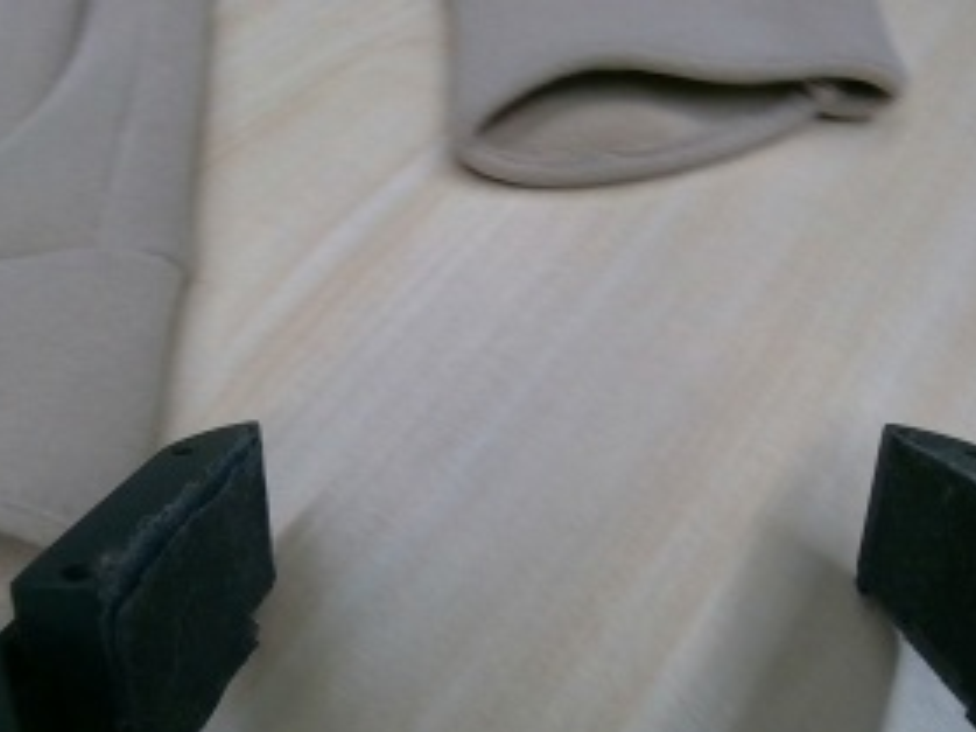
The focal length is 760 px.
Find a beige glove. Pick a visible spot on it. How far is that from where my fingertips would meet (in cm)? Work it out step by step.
Where the fingertips would meet: pixel (565, 471), depth: about 11.4 cm
Beige glove: pixel (610, 89), depth: about 14.9 cm
Ahead = object depth - fingertip depth = 14.9 - 11.4 = 3.5 cm
Right of the fingertips: about 1.2 cm
Down from the fingertips: about -7.3 cm
Distance = sqrt(ahead^2 + right^2 + down^2) = sqrt(3.5^2 + 1.2^2 + (-7.3)^2) = 8.2 cm
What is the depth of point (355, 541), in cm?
10.7
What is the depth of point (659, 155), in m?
0.142
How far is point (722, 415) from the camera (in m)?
0.117
